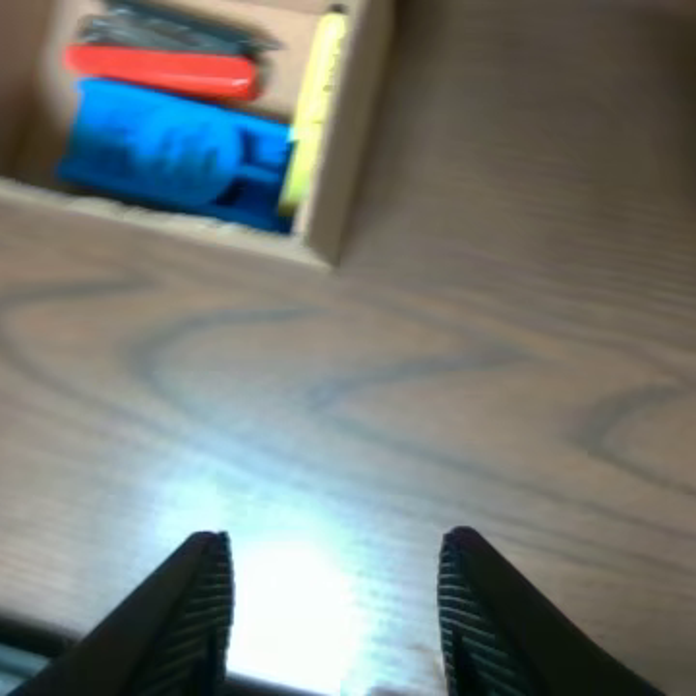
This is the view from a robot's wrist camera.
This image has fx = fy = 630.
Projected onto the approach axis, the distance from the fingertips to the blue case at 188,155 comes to 24 cm.
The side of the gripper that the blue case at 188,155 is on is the left.
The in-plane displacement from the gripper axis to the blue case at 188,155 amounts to 7 cm left and 3 cm up.
